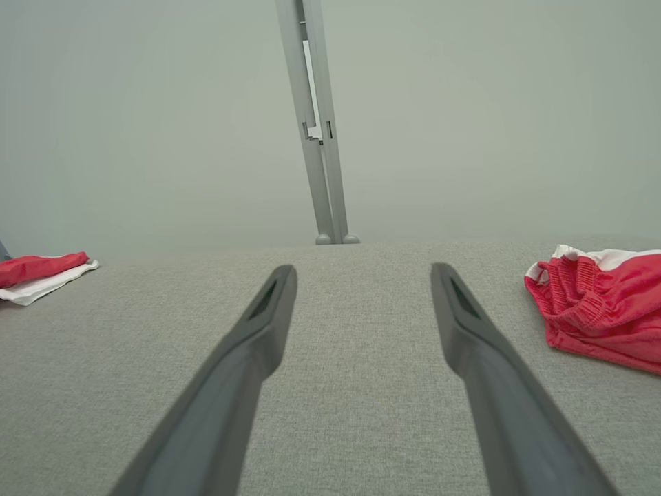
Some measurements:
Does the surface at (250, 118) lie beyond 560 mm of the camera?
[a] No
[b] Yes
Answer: b
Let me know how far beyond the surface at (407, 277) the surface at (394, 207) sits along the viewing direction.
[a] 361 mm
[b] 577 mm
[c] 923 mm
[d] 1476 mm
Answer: a
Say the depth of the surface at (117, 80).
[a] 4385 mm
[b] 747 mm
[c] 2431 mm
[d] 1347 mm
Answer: b
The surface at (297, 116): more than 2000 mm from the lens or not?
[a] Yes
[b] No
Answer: b
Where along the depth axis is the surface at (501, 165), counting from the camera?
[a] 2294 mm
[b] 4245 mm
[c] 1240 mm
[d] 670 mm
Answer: d
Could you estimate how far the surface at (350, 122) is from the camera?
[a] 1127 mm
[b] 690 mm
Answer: b
